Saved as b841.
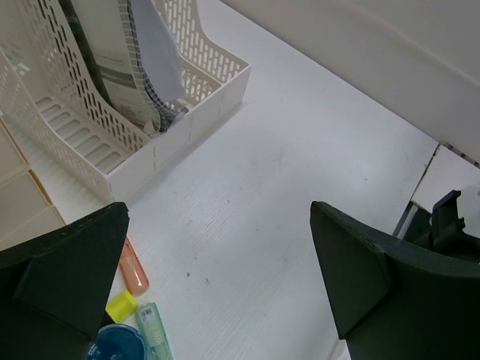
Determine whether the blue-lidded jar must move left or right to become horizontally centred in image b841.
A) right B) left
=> A)
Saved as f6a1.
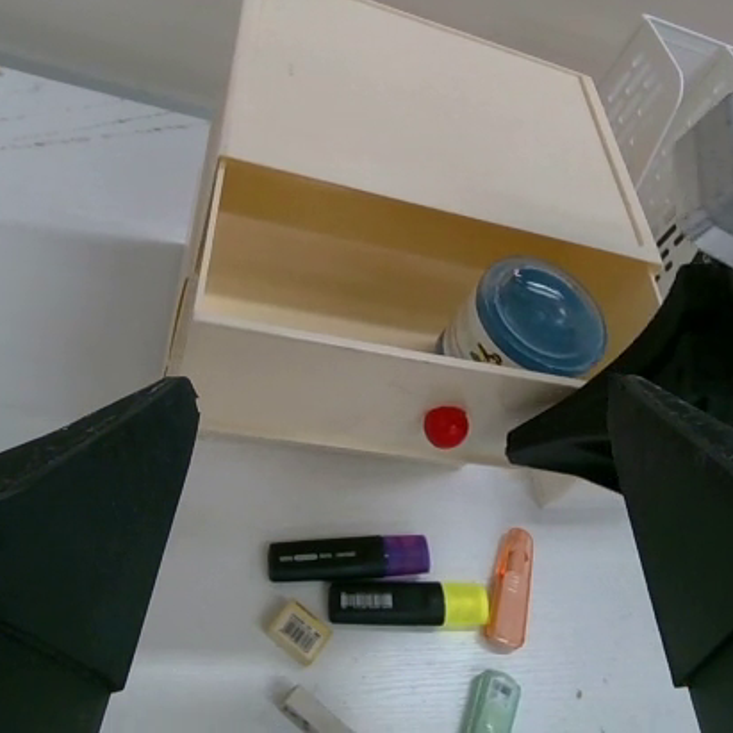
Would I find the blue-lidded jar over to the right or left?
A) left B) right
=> B)
